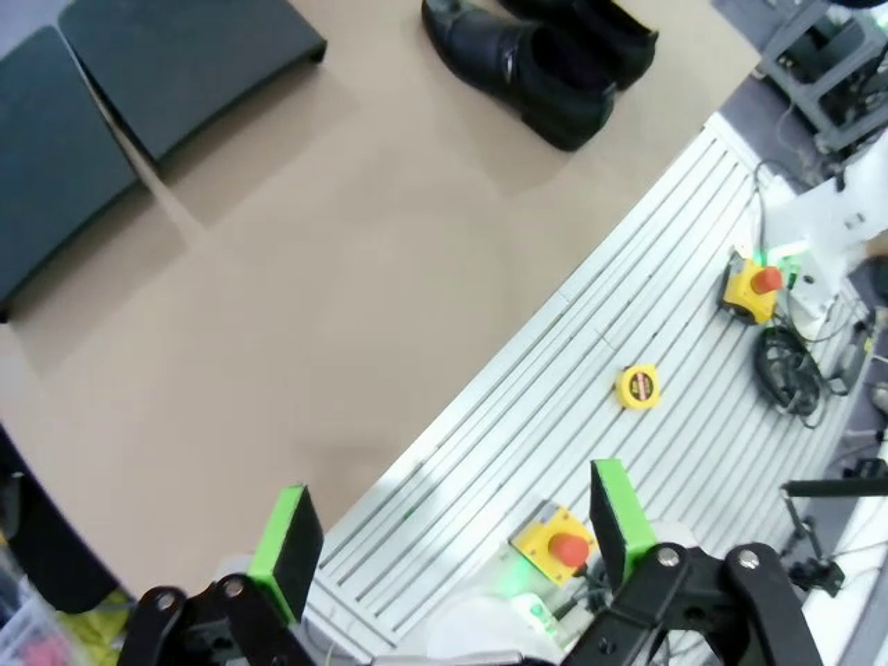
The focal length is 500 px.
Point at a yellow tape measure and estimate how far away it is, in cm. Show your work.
Pixel: (638, 387)
Opposite edges: (637, 365), (637, 410)
Apparent span = 410 - 365 = 45 px
Physical span: about 6.0 cm
Depth = focal length * physical span / apparent span = 500 * 6.0 / 45 = 66.7 cm
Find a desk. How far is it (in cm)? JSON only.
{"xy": [321, 319], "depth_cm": 46.6}
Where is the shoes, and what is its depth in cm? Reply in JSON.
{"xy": [534, 71], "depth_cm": 47.6}
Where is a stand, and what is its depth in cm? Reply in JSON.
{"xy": [154, 83], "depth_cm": 39.0}
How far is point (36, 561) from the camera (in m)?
0.74
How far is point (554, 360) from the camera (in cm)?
65.3
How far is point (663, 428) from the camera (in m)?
0.67
